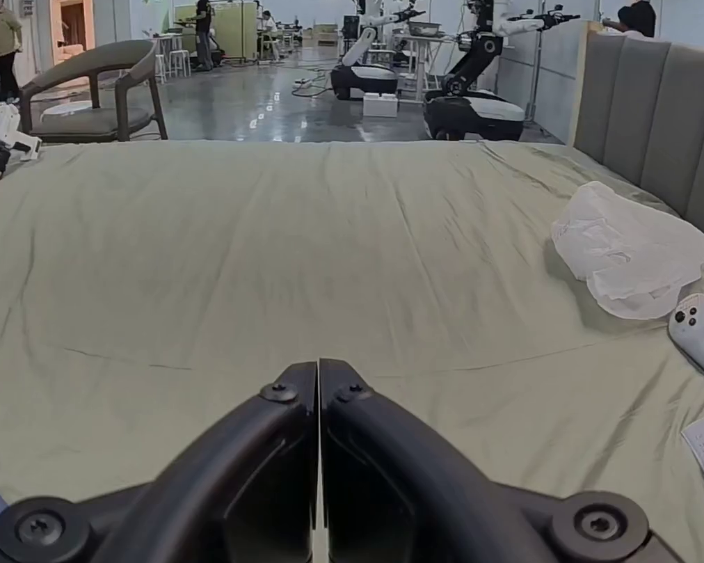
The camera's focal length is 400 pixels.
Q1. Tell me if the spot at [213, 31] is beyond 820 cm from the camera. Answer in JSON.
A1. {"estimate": false}

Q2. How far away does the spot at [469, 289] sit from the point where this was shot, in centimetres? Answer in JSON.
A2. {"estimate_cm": 48.5}

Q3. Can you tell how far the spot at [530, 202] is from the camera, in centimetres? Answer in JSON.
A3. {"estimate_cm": 70.3}

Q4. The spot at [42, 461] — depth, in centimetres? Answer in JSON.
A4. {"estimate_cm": 24.8}

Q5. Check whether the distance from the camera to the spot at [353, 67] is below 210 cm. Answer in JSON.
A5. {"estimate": false}

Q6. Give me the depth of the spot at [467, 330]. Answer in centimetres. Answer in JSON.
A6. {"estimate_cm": 42.8}

